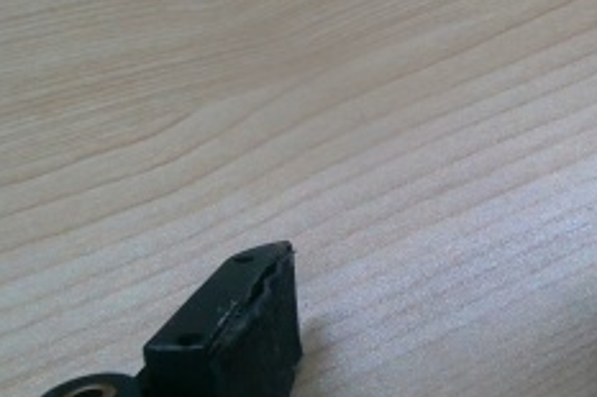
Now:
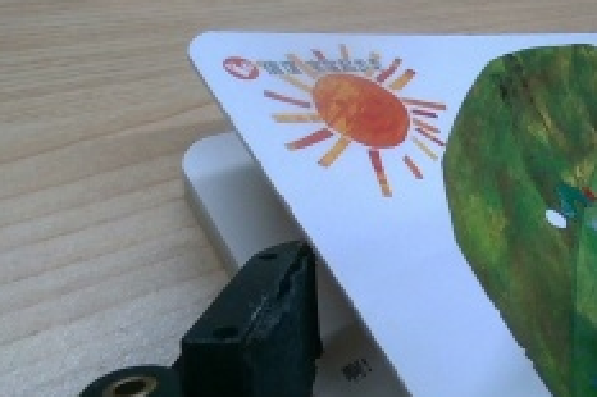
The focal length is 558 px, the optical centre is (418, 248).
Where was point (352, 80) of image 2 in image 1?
out of view
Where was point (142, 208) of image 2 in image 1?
[573, 81]
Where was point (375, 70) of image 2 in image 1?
out of view
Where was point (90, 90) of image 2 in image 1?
out of view
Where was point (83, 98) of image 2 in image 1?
out of view
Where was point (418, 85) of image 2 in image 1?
out of view
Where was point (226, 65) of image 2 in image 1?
out of view
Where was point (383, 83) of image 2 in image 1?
out of view
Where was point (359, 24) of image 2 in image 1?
out of view
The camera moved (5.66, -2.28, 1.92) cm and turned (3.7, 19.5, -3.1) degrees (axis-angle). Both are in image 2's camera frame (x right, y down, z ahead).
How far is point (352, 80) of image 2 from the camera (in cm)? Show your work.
In image 1: out of view, so can't triangulate
Depth ≈ 12.9 cm
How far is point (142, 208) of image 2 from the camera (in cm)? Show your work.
In image 1: (573, 81)
Lens distortion: small
Corrected for the turn = (573, 81) rotated by (-3.7, -19.5, 3.1) degrees = (386, 128)
Disparity in x = 386 − 142 = 244 px
Pixels from centre = 386 − 418 = -32 px
Depth = (focal length × move right − pixels from centre × move ahead) / disparity = (558 × 5.66 − (-32) × 1.92) / 244 = (3158.28 − (-61.44)) / 244 = 3219.72 / 244 = 13.2 cm
